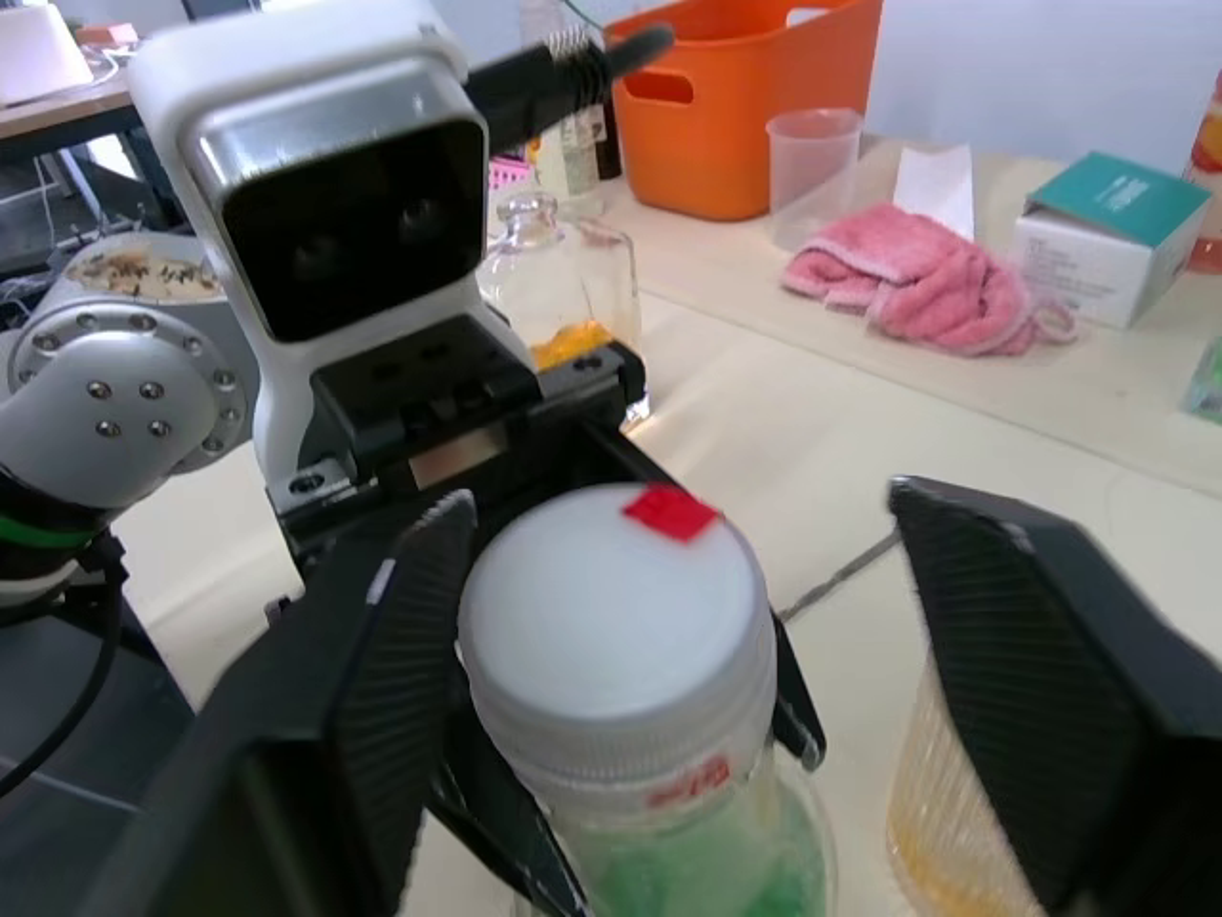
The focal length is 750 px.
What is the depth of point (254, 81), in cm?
9.8
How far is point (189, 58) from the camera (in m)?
0.098
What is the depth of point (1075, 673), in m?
0.064
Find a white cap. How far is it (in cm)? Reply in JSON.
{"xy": [617, 639], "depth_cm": 8.6}
